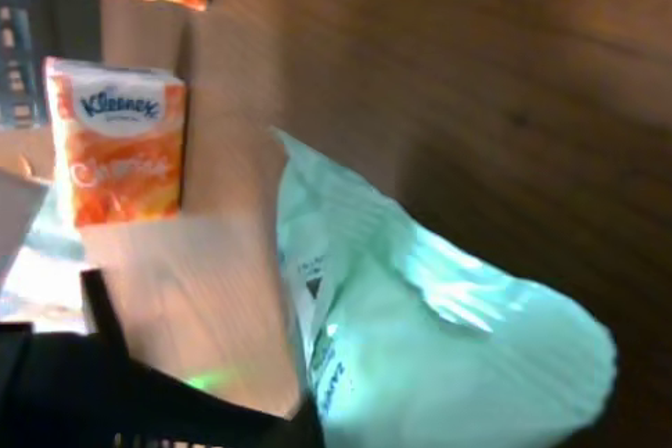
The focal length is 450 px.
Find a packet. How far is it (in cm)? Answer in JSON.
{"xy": [437, 364], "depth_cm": 7.8}
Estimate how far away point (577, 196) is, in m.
0.073
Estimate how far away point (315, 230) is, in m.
0.110
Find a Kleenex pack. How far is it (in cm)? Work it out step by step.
Position in the image: (115, 139)
Edges: (115, 68), (124, 222)
Size in the image = sqrt((124 - 115)^2 + (222 - 68)^2) = 154 px
True size ≈ 7.3 cm
Distance from the camera = focal length * true size / size in the image = 450 * 7.3 / 154 = 21.3 cm
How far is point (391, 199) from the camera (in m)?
0.108
